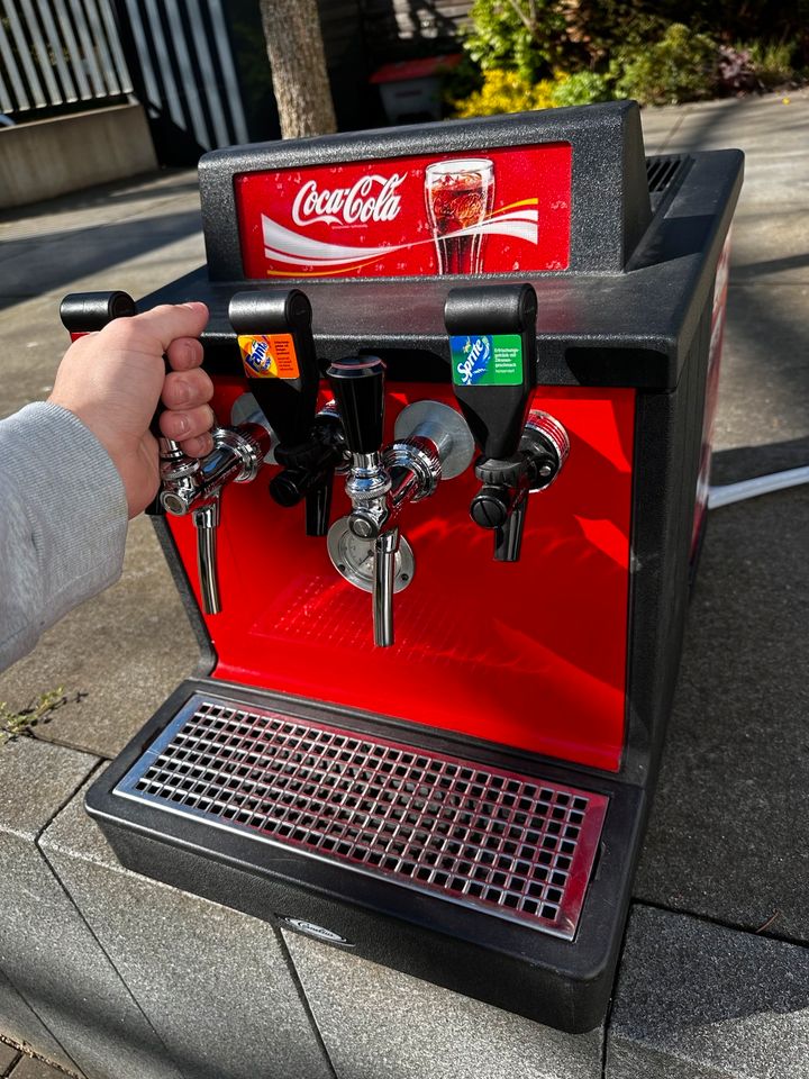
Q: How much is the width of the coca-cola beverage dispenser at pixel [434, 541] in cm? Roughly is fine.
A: 35 centimetres
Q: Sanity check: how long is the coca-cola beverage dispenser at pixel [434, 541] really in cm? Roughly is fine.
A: 55 centimetres
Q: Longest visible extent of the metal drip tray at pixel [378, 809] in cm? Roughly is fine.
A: 31 centimetres
